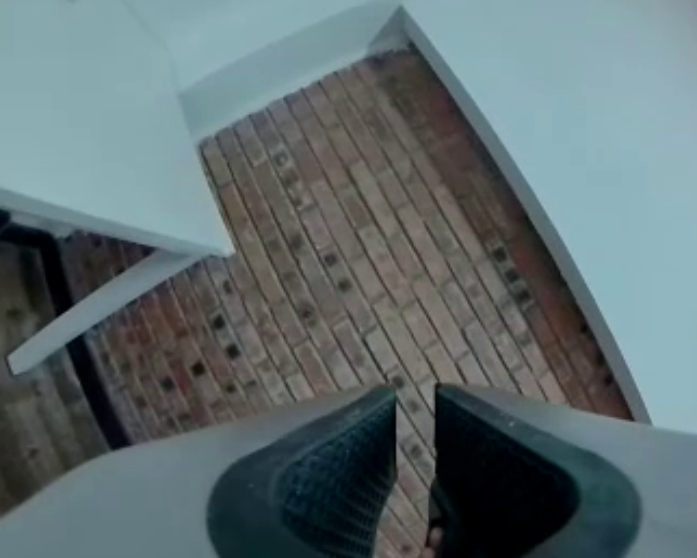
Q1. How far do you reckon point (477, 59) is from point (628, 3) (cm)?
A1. Looks like 71.8 centimeters.

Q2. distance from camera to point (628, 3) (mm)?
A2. It's about 616 millimeters away.

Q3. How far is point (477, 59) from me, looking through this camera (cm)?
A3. Looks like 68.4 centimeters.

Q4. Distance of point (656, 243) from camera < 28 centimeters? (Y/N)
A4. N

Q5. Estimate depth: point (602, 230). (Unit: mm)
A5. Estimated at 654 millimeters.

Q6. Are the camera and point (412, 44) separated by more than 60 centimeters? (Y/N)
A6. Y

